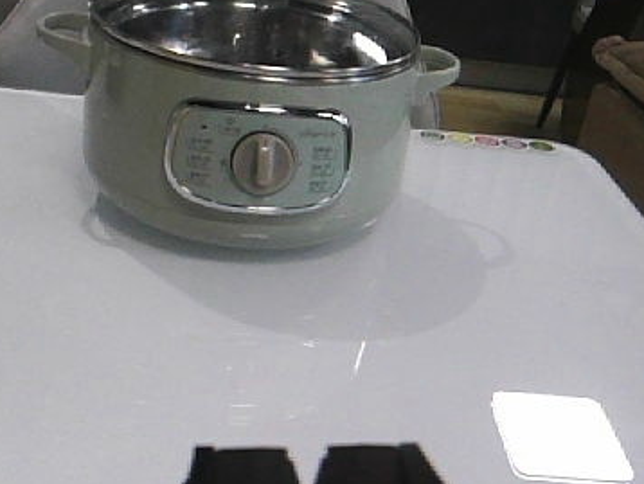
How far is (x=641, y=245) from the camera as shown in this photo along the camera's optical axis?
2.408ft

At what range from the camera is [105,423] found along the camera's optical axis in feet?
1.49

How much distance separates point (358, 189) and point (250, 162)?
0.09m

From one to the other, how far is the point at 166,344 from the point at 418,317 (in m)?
0.17

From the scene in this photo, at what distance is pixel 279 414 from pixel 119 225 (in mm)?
230

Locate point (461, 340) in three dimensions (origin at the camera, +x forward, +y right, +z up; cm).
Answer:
(56.8, 8.9, -6.4)

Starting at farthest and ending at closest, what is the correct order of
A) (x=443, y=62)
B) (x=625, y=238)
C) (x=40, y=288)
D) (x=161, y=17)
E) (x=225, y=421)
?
(x=625, y=238), (x=443, y=62), (x=161, y=17), (x=40, y=288), (x=225, y=421)

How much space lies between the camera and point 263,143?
0.55 m

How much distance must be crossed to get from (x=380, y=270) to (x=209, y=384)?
18.5 centimetres

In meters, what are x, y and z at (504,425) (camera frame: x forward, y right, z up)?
(0.495, 0.102, -0.102)

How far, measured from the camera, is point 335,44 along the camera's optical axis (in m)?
0.62

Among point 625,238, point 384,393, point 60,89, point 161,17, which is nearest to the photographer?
point 384,393

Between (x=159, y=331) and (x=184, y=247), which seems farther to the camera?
(x=184, y=247)

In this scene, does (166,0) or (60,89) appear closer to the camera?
(166,0)

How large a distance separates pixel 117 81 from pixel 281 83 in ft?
0.37

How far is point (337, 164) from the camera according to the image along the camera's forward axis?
1.904 ft

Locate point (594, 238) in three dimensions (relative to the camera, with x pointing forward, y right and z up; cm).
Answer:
(73.2, 22.2, 0.3)

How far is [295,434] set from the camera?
46.5 centimetres

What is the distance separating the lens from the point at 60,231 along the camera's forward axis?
0.62 meters

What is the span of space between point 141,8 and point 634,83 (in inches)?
46.19

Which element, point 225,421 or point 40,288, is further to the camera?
point 40,288

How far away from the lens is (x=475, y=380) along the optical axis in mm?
531

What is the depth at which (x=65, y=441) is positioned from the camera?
1.442ft
